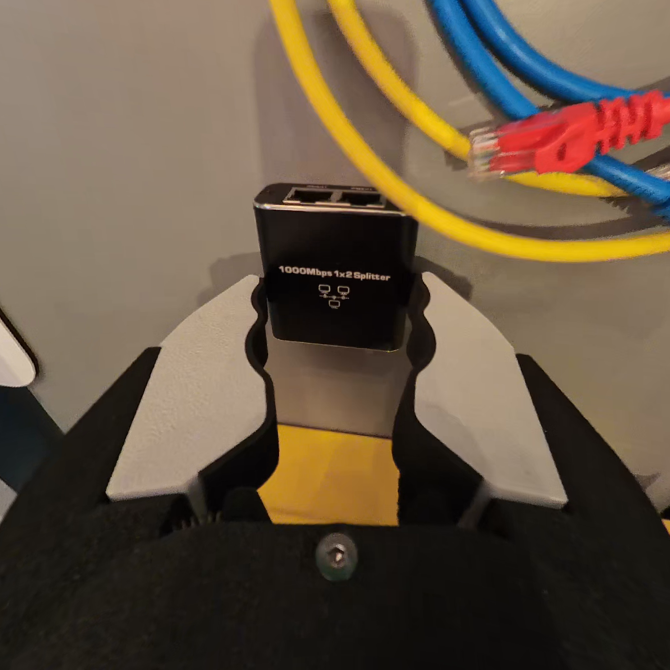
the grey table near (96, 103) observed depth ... 11.7 centimeters
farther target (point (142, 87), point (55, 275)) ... point (55, 275)
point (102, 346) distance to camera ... 20.2 centimeters
